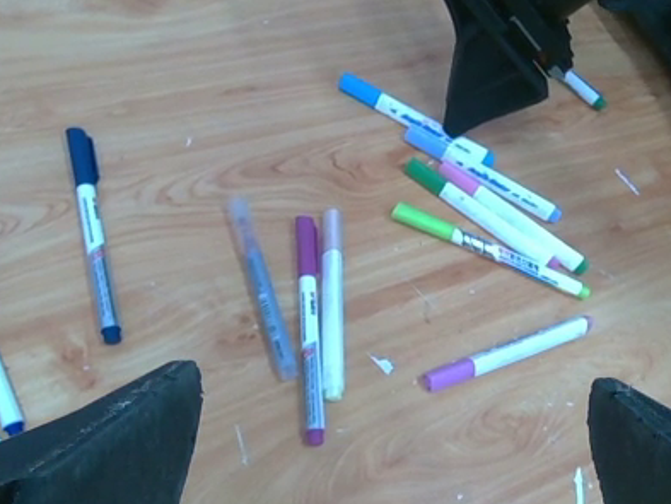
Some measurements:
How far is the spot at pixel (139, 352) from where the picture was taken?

approx. 37.1cm

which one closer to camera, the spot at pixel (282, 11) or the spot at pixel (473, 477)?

the spot at pixel (473, 477)

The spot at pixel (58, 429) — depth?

approx. 10.4cm

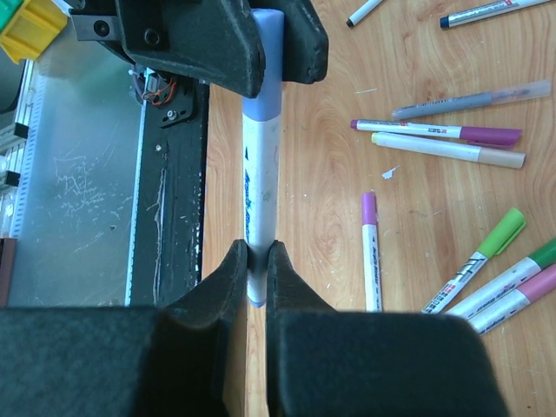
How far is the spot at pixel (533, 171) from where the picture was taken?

approx. 25.9cm

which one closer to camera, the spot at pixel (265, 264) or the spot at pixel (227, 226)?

the spot at pixel (265, 264)

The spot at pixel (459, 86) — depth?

approx. 30.1cm

